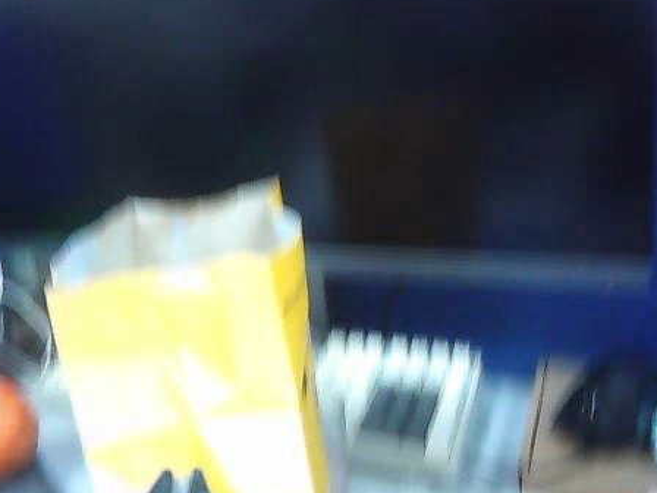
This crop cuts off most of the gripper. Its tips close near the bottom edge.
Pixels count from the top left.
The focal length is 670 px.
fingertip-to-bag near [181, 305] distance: 179 millimetres
